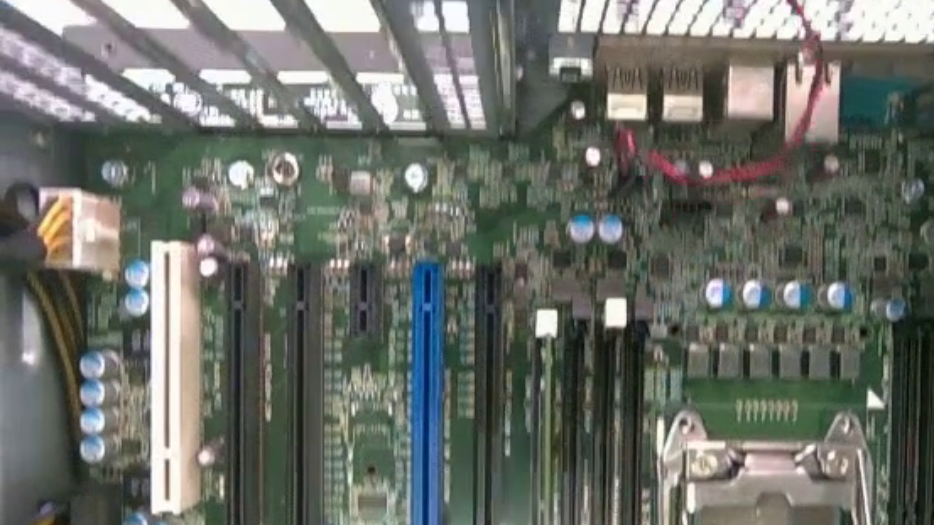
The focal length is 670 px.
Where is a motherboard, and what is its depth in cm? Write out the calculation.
Position in the image: (380, 358)
Opposite edges: (84, 420), (892, 358)
Size in pixels = sqrt((892 - 84)^2 + (420 - 358)^2) = 810 px
Real size ≈ 27.2 cm
Depth = focal length * real size / size in pixels = 670 * 27.2 / 810 = 22.5 cm
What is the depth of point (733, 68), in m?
0.20
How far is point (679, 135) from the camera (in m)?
0.22
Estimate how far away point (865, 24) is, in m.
0.18
